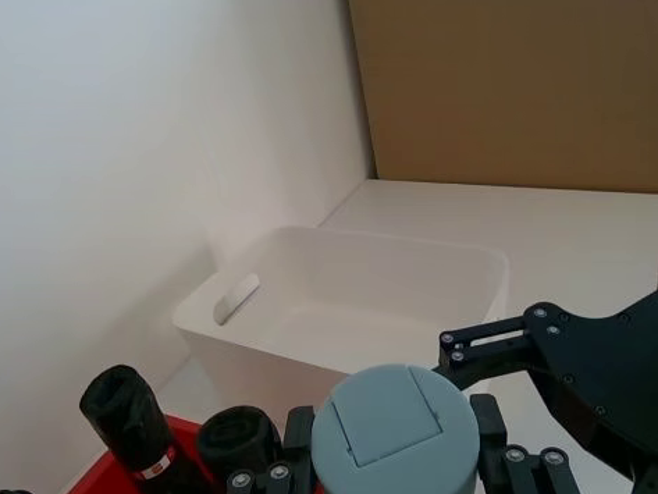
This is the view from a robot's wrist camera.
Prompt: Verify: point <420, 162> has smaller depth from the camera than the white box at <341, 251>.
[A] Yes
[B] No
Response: [B] No

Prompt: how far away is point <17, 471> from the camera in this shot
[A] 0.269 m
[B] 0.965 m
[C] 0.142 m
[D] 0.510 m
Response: [D] 0.510 m

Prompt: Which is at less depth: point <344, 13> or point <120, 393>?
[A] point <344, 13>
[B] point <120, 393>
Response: [B] point <120, 393>

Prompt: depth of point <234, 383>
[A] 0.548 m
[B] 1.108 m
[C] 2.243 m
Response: [A] 0.548 m

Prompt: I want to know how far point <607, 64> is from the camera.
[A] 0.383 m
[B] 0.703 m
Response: [B] 0.703 m

